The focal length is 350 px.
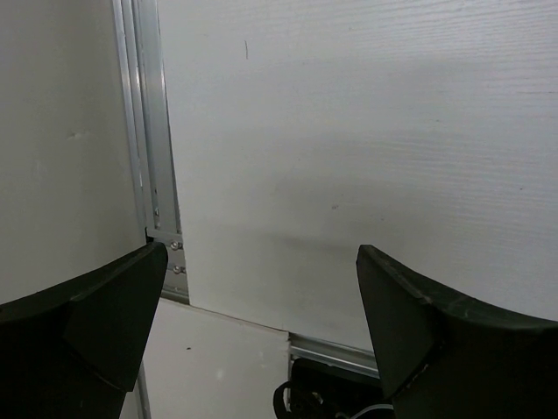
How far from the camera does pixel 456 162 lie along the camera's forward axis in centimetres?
23.9

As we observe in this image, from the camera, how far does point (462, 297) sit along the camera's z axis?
88mm

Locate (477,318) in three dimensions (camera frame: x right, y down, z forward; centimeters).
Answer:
(4.0, 2.2, 6.9)

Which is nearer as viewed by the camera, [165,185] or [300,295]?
[300,295]

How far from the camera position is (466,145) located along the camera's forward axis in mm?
234

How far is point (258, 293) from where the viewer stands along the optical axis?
13.15 inches

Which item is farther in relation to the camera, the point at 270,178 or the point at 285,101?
the point at 270,178

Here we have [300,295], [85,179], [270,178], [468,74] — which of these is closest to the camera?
[468,74]

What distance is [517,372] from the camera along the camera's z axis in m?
0.054

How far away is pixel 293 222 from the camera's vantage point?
298 mm

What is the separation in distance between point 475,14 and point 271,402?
0.384 metres

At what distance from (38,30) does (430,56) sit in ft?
1.015

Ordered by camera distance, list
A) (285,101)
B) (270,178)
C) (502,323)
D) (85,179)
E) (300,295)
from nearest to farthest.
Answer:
(502,323)
(285,101)
(270,178)
(300,295)
(85,179)

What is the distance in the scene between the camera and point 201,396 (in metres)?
0.404

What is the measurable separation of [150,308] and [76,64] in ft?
0.950

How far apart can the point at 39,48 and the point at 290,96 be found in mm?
218

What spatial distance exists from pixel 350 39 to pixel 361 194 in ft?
0.363

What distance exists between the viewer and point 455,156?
0.781 ft

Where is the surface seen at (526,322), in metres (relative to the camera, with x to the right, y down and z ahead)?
(0.047, 0.021, 0.066)

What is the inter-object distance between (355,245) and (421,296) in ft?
0.652

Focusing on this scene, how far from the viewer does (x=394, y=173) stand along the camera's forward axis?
0.256 m

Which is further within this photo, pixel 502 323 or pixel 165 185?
pixel 165 185

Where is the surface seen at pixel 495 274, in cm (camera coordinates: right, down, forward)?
(15.8, 4.8, 25.2)
